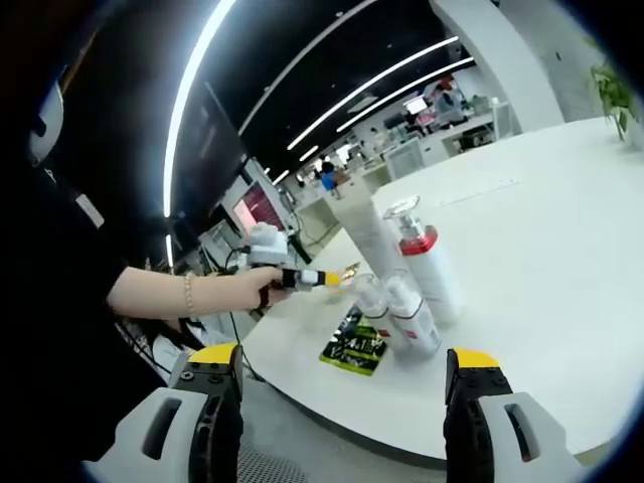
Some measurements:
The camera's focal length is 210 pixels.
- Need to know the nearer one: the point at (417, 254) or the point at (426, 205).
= point at (417, 254)
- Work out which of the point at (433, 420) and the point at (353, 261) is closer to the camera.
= point at (433, 420)
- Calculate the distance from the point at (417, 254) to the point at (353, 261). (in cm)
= 38.4
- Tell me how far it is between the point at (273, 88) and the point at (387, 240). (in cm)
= 348.3
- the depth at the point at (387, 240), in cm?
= 22.5
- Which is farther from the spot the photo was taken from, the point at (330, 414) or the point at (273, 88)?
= point at (273, 88)
